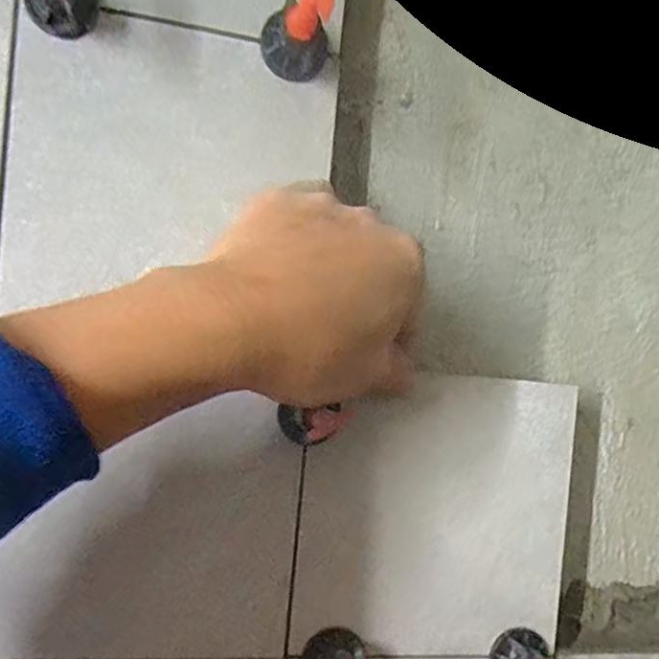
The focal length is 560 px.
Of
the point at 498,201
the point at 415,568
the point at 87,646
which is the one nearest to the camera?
the point at 87,646

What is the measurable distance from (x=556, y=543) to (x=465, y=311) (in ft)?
0.449

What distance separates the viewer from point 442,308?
1.052ft

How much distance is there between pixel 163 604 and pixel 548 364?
25.3 centimetres

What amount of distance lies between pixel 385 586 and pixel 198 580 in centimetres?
9.6

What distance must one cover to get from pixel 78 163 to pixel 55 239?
3.7 centimetres

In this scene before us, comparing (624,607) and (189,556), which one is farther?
(624,607)

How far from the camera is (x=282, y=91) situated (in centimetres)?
28.3

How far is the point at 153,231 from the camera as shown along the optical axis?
264mm

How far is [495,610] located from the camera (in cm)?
29.9

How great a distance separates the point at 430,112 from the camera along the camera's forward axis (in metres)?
0.327

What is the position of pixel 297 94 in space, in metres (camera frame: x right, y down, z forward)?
(-0.017, -0.116, 0.286)

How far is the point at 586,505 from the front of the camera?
351 millimetres

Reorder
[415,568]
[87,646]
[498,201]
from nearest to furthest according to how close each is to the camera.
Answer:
[87,646]
[415,568]
[498,201]

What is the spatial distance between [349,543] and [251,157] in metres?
0.200

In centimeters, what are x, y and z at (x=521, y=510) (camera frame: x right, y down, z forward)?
(10.3, 9.8, 30.4)

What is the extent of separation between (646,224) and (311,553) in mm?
283

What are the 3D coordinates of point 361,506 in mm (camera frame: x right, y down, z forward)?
(16, 91, 284)

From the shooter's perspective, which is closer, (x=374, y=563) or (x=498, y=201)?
(x=374, y=563)

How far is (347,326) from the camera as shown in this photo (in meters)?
0.195

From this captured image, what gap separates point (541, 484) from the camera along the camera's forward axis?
1.009 feet

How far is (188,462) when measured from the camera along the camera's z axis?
25.8 centimetres

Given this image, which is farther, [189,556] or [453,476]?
[453,476]
